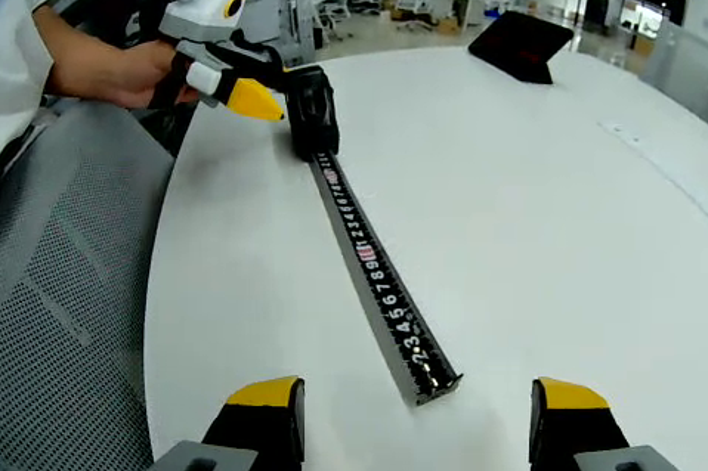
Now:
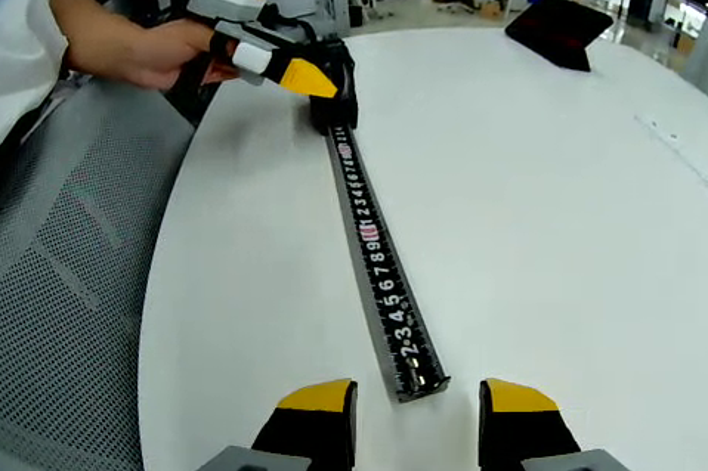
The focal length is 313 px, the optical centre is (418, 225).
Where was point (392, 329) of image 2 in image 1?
[401, 339]
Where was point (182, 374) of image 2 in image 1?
[193, 403]
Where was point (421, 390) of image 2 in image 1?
[436, 391]
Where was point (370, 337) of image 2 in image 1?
[378, 347]
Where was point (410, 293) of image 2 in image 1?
[413, 305]
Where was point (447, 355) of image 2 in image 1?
[452, 357]
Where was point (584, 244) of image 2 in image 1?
[563, 246]
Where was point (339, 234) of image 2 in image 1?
[336, 255]
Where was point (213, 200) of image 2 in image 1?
[203, 228]
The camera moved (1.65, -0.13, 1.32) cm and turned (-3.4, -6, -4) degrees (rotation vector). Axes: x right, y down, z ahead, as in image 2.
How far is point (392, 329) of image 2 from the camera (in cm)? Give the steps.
Match in image 1: (401, 339)
Lens distortion: small
Without the rotation = (401, 339) rotated by (3.4, 6, 4) degrees = (427, 318)
Parallax in x = 427 - 392 = 35 px
Pixels from centre = 427 - 418 = 9 px
Depth = (focal length * move right - pixels from centre * move ahead) / parallax = (313 * 1.65 - 9 * 1.32) / 35 = (516.45 - 11.88) / 35 = 504.57 / 35 = 14.4 cm
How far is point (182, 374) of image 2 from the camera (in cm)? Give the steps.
Match in image 1: (193, 403)
Lens distortion: too large to triangulate
Estimated depth ~ 13.3 cm
